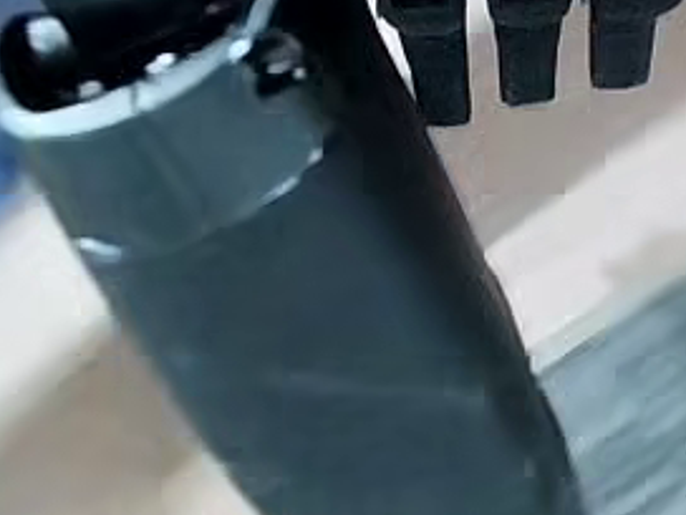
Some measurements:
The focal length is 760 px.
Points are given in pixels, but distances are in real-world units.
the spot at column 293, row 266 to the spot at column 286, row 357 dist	1.1cm.
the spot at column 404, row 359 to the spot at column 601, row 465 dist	61.9cm.
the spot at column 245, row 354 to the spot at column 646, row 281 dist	57.9cm.
